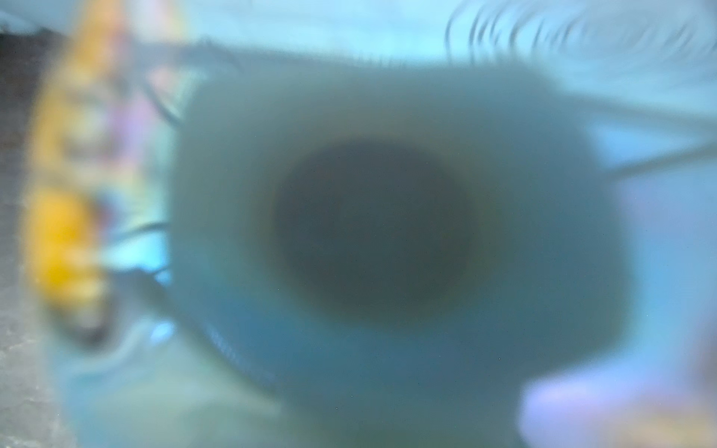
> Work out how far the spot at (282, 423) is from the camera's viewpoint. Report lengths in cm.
7.6 cm or so.
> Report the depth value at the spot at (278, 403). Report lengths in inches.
It's roughly 3.5 in from the lens.
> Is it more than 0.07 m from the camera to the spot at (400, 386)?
yes
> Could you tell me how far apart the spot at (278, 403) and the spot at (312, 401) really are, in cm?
approx 2.8 cm
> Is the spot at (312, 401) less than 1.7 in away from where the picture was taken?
no
